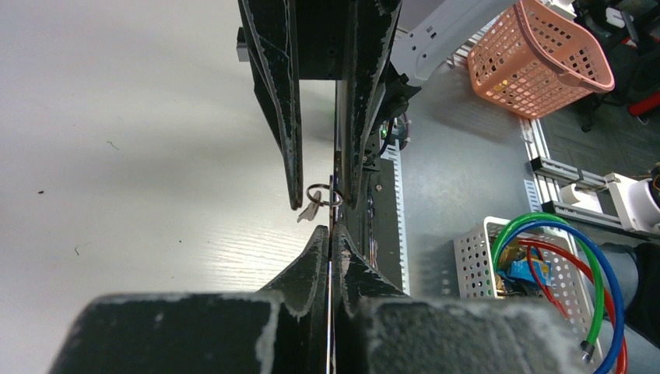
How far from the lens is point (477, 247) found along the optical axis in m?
0.533

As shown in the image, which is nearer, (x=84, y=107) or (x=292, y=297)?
(x=292, y=297)

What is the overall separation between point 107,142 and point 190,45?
209 millimetres

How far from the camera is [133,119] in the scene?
44.9 centimetres

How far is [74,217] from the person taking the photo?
1.240 feet

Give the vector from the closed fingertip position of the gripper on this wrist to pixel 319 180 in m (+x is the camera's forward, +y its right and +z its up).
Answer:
(0.385, -0.023, 0.031)

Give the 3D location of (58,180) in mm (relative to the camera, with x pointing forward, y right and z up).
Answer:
(386, -320, 9)

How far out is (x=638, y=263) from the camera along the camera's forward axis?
2.588 feet

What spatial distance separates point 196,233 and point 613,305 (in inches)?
25.69

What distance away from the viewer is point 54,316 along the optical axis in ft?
1.111

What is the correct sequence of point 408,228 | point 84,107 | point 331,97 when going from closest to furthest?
1. point 84,107
2. point 408,228
3. point 331,97

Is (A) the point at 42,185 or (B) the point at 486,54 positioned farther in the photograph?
(B) the point at 486,54

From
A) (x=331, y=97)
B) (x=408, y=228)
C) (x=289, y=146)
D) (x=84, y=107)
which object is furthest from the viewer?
(x=331, y=97)

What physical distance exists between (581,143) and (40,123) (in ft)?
10.562

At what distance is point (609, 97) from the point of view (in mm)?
3078

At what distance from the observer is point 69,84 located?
431mm

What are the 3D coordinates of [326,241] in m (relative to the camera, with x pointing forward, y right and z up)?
(0.121, -0.003, -0.019)

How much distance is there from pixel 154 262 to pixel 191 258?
0.132 feet

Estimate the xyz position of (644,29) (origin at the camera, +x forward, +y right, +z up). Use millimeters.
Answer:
(2679, 2482, 1266)

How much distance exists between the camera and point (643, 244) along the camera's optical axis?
32.33 inches

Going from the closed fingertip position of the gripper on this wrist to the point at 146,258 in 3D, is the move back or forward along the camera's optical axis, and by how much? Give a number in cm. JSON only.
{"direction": "forward", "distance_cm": 24.3}

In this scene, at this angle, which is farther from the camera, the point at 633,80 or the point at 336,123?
the point at 633,80

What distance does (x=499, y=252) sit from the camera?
0.521 m

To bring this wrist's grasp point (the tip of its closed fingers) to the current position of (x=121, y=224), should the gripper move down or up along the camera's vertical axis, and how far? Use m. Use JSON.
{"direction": "down", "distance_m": 0.025}

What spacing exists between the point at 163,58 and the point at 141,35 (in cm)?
4.9

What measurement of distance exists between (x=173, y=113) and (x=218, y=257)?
0.216m

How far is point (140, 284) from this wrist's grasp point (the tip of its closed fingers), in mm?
332
